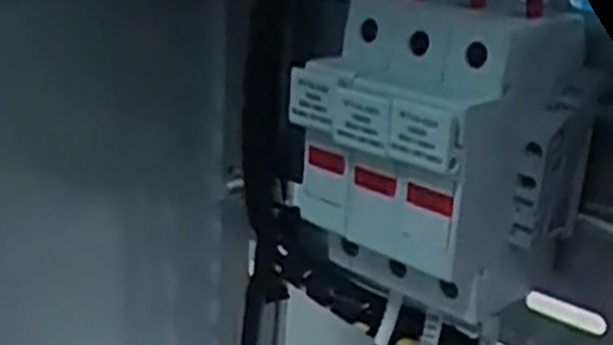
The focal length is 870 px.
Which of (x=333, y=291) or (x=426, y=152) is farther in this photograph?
(x=333, y=291)

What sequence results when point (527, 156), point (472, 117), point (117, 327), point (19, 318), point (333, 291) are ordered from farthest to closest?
1. point (117, 327)
2. point (19, 318)
3. point (333, 291)
4. point (527, 156)
5. point (472, 117)

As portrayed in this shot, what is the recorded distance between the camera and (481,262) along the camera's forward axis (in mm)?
226

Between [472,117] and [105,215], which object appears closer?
[472,117]

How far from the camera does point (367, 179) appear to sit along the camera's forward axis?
23.0cm

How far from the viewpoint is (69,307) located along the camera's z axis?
1.237 ft

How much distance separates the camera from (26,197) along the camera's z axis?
13.12 inches

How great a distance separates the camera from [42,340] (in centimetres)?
37.5

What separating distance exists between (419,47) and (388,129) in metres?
0.03

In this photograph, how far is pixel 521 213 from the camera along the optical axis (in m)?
0.23

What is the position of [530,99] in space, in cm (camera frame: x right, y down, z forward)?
(5.7, -1.9, 22.3)

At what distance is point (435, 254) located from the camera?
21.8cm

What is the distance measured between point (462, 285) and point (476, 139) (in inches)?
1.58

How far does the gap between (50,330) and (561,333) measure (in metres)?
0.22

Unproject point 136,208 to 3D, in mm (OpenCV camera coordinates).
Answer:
(-76, 16, 390)

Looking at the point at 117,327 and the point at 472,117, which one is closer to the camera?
the point at 472,117

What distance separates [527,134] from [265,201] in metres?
0.13

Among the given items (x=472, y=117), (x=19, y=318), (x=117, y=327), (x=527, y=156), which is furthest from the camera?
(x=117, y=327)

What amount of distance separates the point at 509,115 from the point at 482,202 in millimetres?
23

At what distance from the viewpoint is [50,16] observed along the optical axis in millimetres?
319

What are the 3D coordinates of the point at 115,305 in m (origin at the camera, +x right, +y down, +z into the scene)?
(-0.086, 0.060, 0.391)

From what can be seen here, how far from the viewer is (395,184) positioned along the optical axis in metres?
0.22

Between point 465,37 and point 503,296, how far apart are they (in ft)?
0.24
